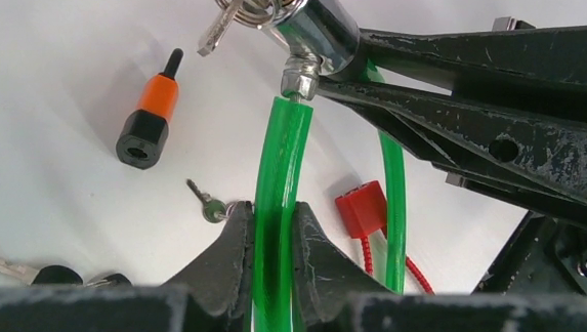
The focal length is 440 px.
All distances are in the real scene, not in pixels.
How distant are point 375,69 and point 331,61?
37mm

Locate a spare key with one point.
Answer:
(216, 29)

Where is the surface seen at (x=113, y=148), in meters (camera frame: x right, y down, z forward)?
(-0.108, -0.011, 0.261)

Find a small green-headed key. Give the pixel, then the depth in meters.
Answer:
(205, 203), 0.276 meters

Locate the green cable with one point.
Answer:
[282, 167]

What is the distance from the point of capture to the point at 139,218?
10.19 inches

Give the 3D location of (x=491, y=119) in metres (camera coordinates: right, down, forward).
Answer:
(0.066, -0.015, 0.147)

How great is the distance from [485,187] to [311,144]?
0.475 ft

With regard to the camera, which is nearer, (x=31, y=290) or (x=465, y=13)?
(x=31, y=290)

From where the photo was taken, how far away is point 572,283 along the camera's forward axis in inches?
15.39

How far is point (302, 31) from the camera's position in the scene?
0.119 metres

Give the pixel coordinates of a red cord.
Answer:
(360, 208)

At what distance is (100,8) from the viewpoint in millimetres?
277

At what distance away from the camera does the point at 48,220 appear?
238 mm

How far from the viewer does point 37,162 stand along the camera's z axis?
9.54 inches

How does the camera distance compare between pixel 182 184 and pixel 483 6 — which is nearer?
pixel 182 184

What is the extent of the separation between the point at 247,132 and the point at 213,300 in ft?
0.771

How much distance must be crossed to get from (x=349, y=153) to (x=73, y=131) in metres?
0.188

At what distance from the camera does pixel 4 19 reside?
251 mm

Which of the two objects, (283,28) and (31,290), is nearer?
(31,290)

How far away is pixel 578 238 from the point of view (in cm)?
40.0
